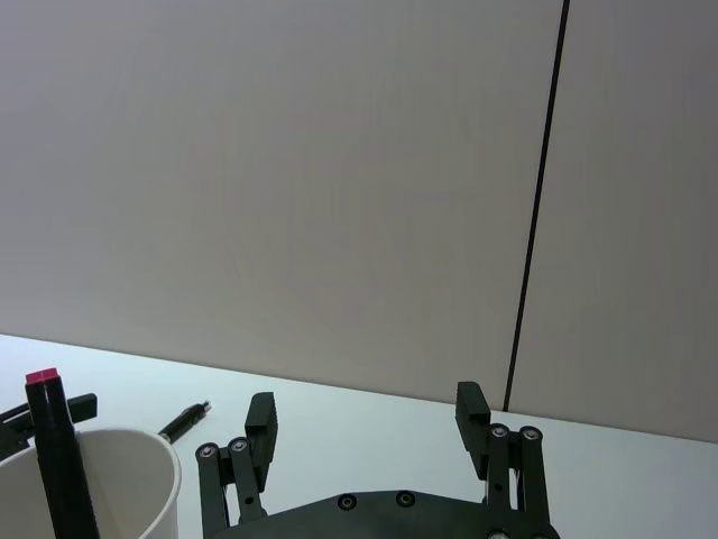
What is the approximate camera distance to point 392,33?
33.2cm

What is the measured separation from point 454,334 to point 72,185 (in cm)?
41.4

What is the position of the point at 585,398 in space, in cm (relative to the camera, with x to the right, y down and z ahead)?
(20.8, 11.7, 40.1)

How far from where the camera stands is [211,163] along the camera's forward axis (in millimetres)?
408

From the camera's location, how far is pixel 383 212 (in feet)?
1.261

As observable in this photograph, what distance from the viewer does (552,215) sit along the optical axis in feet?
1.150

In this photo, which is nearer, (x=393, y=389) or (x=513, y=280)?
(x=513, y=280)

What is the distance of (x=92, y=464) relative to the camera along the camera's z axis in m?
0.225

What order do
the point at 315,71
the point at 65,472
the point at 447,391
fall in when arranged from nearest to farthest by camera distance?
the point at 65,472 < the point at 315,71 < the point at 447,391

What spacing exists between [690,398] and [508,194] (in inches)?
9.41

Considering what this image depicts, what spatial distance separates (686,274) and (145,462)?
39.6 centimetres

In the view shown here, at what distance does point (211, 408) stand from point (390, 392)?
0.178m

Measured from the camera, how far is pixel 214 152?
40.3 centimetres

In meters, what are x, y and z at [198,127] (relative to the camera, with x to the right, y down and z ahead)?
(-0.144, -0.129, 0.398)

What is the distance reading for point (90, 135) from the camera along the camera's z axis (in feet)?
1.401

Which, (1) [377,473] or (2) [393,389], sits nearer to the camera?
(1) [377,473]

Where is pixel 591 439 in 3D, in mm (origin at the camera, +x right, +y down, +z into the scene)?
(214, 154, 398)

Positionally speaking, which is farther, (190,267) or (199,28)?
(190,267)

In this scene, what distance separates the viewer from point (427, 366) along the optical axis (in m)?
0.428

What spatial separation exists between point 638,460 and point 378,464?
8.89 inches

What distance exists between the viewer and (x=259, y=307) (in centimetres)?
45.0

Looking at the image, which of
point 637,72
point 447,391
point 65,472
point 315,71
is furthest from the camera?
point 447,391

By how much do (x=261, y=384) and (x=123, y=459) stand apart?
237 millimetres
